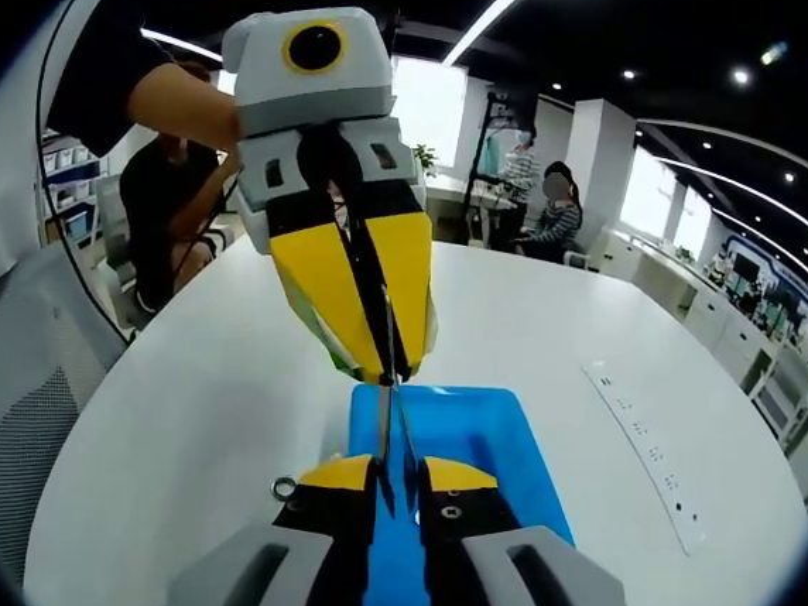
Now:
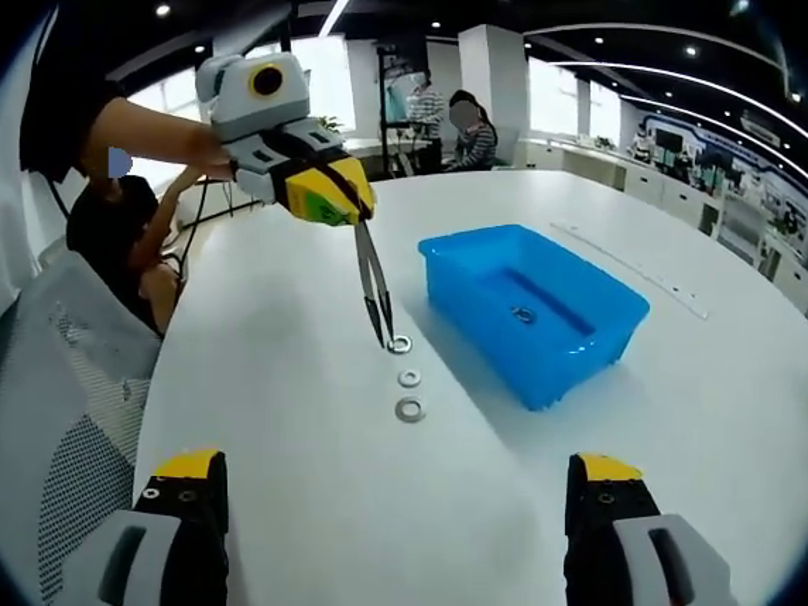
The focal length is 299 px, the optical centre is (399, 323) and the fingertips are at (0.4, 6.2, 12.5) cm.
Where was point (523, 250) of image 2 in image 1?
[501, 425]
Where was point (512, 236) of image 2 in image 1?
[494, 404]
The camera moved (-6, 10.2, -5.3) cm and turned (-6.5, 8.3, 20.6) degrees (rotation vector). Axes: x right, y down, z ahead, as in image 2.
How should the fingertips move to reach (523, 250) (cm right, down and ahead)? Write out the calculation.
In image 1: (501, 425)
Lens distortion: too large to triangulate
Depth by eye ≈ 28.1 cm
Right of the camera ≈ 12.7 cm
Down from the camera ≈ -7.5 cm
Offset = (right, down, depth) - fingertips = (12.7, -7.5, 28.1) - (0.4, 6.2, 12.5) = (12.3, -13.7, 15.6) cm
Between the fingers? no
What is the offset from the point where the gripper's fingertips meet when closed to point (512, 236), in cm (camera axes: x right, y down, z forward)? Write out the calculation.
In image 1: (494, 404)
Lens distortion: too large to triangulate
Depth by eye ≈ 28.2 cm
Right of the camera ≈ 11.5 cm
Down from the camera ≈ -8.9 cm
Offset = (right, down, depth) - fingertips = (11.5, -8.9, 28.2) - (0.4, 6.2, 12.5) = (11.1, -15.1, 15.7) cm
Between the fingers? no
